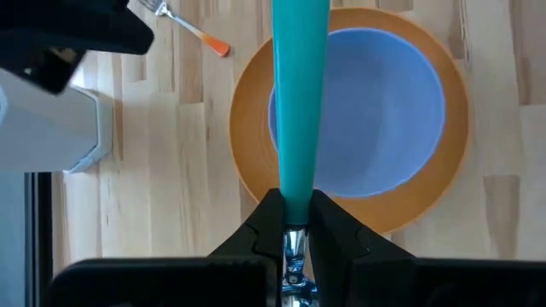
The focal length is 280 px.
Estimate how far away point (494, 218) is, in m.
0.280
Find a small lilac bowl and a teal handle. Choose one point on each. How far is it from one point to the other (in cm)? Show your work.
Small lilac bowl: pixel (384, 101), depth ≈ 28.0 cm
Teal handle: pixel (300, 16), depth ≈ 6.3 cm
Difference in the image plane ≈ 10.8 cm
Depth difference = 28.0 - 6.3 = 21.7 cm
Distance = √(difference in the image plane² + depth difference²) = √(10.8² + 21.7²) = 24.2 cm
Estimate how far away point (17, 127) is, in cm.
28.3
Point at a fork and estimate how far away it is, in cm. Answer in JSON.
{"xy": [209, 39], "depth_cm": 36.8}
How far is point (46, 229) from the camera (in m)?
0.421
